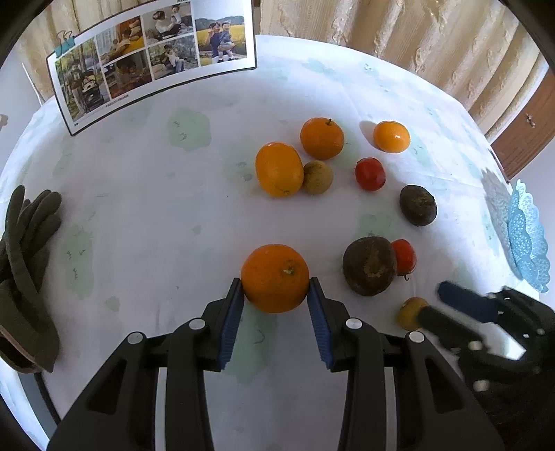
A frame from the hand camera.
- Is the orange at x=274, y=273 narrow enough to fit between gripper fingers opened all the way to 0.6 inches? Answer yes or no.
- no
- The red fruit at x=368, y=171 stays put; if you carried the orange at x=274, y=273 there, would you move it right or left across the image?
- right
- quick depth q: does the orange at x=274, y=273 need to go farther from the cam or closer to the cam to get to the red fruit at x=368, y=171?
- farther
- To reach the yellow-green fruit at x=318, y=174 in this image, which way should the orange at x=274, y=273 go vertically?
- up
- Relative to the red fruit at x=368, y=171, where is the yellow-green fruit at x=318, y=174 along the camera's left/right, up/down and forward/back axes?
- 1.8 inches left, 0.3 inches down, 0.3 inches back
